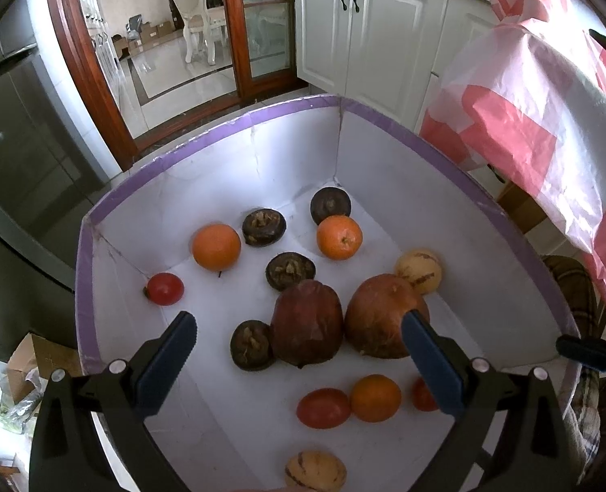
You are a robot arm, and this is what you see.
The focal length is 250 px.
### Tell me how far into the scene the point at 362,269 sits, measured from the camera. (Unit: cm)
approx. 22.9cm

### What is the distance between the camera and the point at 343,178, in cm?
approx. 26.4cm

### Say the depth of the point at 184,192. (Unit: cm)
approx. 18.5cm

### Please report the distance between the lens and the point at 243,135. (Unit: cm)
approx. 18.3cm

### Distance between the point at 443,348 and the point at 324,341 please
(Unit: cm)
approx. 9.4cm

### Given the point at 443,348 and the point at 324,341, return the one farther from the camera.
the point at 324,341

